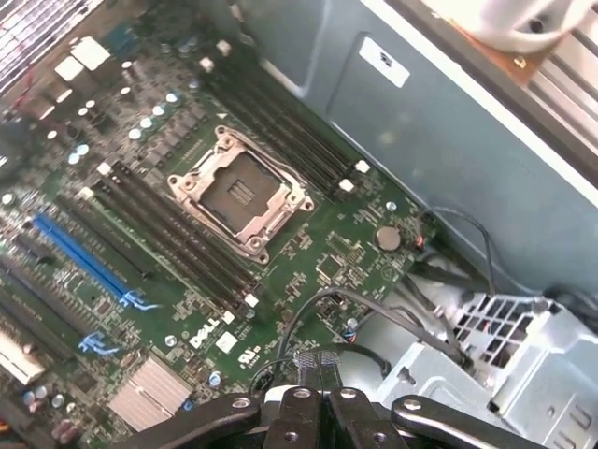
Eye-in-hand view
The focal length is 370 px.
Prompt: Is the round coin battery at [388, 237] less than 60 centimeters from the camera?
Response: Yep.

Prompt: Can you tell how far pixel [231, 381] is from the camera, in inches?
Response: 10.9 inches.

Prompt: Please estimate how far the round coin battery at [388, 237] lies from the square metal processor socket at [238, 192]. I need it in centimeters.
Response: 12.5 centimeters.

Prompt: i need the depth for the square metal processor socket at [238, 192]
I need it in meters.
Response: 0.293 meters.

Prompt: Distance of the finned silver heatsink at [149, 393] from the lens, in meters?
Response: 0.263 meters.

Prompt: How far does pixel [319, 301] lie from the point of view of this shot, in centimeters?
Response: 29.2 centimeters.

